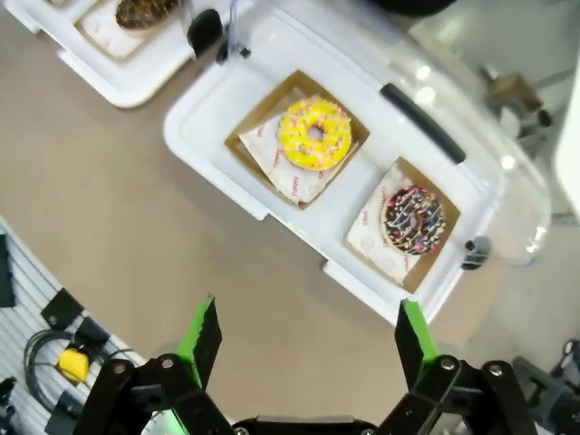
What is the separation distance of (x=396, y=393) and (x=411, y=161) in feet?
1.179

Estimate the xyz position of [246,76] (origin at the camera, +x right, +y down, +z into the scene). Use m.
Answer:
(-0.060, -0.204, 0.415)

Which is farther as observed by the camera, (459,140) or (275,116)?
(275,116)

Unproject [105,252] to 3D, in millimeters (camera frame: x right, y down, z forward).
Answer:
(-247, 36, 392)

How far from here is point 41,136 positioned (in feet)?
1.226

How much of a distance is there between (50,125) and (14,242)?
292mm

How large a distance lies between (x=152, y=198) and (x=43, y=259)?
0.640 feet

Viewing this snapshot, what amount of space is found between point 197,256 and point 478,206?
1.403 ft

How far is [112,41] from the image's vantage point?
0.385 metres

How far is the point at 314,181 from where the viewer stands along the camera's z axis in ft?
1.379

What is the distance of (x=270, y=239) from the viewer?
0.425 meters

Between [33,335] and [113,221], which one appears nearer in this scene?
[113,221]

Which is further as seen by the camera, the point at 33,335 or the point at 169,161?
the point at 33,335

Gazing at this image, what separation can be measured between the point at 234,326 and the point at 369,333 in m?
0.191

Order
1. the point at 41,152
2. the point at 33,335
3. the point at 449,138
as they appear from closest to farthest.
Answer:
the point at 449,138 → the point at 41,152 → the point at 33,335

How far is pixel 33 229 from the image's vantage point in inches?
14.68

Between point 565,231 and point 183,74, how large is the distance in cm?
195.4

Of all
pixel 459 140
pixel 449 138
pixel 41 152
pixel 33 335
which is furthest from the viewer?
pixel 33 335

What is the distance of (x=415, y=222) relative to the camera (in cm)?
41.9

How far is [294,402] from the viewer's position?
0.430 m

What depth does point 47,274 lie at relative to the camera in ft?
1.650

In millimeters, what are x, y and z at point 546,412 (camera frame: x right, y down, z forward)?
(1337, 977, 1125)

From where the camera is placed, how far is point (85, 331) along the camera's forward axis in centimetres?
50.1
